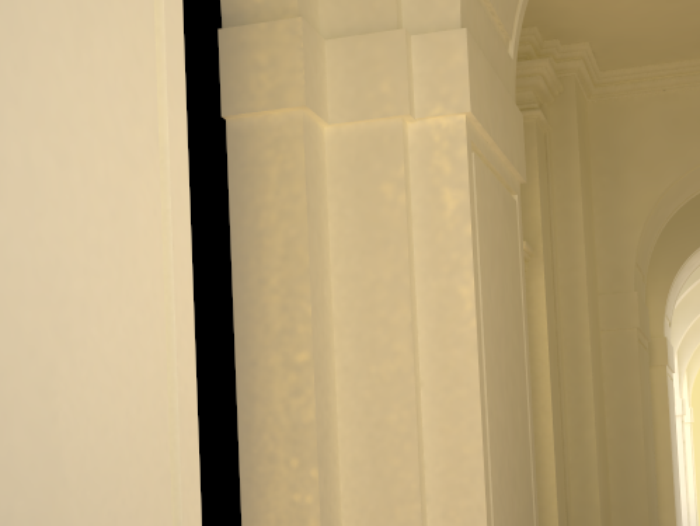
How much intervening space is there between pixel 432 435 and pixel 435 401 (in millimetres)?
166

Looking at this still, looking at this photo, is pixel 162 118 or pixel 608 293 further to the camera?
pixel 608 293

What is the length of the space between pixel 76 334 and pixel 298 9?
12.7 feet

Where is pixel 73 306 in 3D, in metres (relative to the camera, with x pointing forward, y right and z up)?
(2.51, -0.55, -0.09)

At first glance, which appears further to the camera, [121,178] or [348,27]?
[348,27]

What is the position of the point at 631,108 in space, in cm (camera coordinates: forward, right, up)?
(1457, 333, 181)

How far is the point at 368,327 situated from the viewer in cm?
605

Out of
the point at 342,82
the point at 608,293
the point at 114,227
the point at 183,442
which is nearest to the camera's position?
the point at 114,227

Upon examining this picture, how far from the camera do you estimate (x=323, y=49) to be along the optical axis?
20.7ft

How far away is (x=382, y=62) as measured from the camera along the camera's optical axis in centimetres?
623

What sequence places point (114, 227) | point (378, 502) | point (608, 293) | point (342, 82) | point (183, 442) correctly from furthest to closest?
point (608, 293), point (342, 82), point (378, 502), point (183, 442), point (114, 227)

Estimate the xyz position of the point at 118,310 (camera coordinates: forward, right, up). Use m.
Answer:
(2.68, -0.49, -0.11)

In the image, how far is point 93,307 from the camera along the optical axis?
258 cm

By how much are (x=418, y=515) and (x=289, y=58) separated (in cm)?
226

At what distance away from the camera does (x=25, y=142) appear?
95.7 inches

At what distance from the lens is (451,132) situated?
6193mm

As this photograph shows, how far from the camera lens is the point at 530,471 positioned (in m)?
7.00

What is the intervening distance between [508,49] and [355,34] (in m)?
1.51

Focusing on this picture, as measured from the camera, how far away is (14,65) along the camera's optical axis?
243 centimetres

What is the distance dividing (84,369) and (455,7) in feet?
13.8

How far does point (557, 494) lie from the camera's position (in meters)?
12.4

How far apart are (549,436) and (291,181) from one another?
7192 mm

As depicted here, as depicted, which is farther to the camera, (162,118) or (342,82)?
(342,82)
